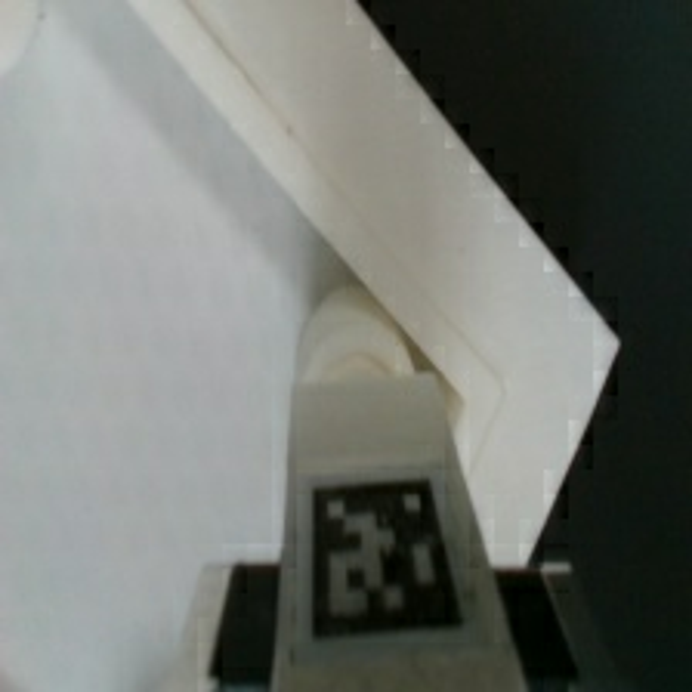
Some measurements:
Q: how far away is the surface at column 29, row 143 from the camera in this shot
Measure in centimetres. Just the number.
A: 12.9
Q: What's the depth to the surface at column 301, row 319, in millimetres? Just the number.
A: 139
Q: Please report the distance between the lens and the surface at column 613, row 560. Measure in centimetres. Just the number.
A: 15.7
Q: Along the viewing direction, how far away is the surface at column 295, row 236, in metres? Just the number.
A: 0.135
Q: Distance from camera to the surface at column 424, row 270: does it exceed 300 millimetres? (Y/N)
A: N.
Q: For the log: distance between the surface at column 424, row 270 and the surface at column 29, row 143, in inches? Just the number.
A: 4.1
